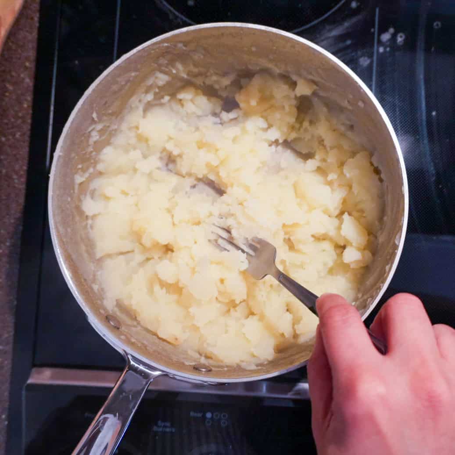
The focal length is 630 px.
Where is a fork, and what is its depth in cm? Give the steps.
Position in the image: (267, 267)
Opposite edges: (214, 224), (386, 352)
Span in pixels = √((386 − 214)² + (352 − 224)²) = 214 px
True span ≈ 12.5 cm
Depth = focal length × true span / span in pixels = 630 × 12.5 / 214 = 36.8 cm
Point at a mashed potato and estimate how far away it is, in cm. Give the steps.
Position in the image: (241, 195)
Opposite edges: (100, 272), (370, 156)
Span in pixels = √((370 − 100)² + (272 − 156)²) = 294 px
True span ≈ 18.0 cm
Depth = focal length × true span / span in pixels = 630 × 18.0 / 294 = 38.6 cm
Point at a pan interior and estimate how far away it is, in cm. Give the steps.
Position in the image: (180, 70)
Opposite edges: (65, 275), (338, 65)
Span in pixels = √((338 − 65)² + (275 − 65)²) = 344 px
True span ≈ 20.1 cm
Depth = focal length × true span / span in pixels = 630 × 20.1 / 344 = 36.8 cm
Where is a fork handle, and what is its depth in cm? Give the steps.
Position in the image: (311, 304)
Opposite edges: (274, 274), (386, 349)
Span in pixels = √((386 − 274)² + (349 − 274)²) = 135 px
True span ≈ 7.2 cm
Depth = focal length × true span / span in pixels = 630 × 7.2 / 135 = 33.6 cm
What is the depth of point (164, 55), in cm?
38.1
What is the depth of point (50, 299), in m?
0.391
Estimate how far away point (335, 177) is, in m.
0.384
